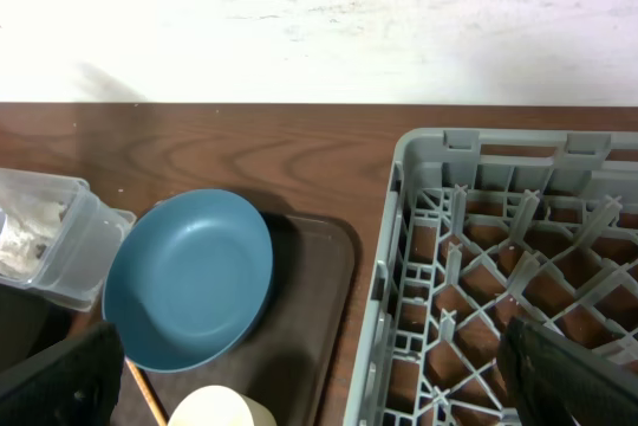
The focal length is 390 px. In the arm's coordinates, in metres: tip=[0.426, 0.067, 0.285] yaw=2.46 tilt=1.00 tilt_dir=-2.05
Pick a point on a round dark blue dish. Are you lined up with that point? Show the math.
Round dark blue dish: pixel (186, 290)
Spot straight below the gripper: (401, 414)
Offset right in the picture ~ -0.232 m
Offset up in the picture ~ 0.130 m
Picture right, in the arm's axes = (cos(yaw), sin(yaw)) = (cos(2.46), sin(2.46)) = (-0.777, 0.630)
Picture up, in the arm's axes = (-sin(yaw), cos(yaw)) = (-0.630, -0.777)
Move = offset right * picture right + offset up * picture up = -0.232 * (-0.777, 0.630) + 0.130 * (-0.630, -0.777) = (0.098, -0.247) m
Target = tip + move = (0.426, 0.067) + (0.098, -0.247) = (0.524, -0.180) m
Length of the move = sqrt(0.098**2 + (-0.247)**2) = 0.266 m
Lined up (within 0.02 m)? 0.266 >= 0.02, so no
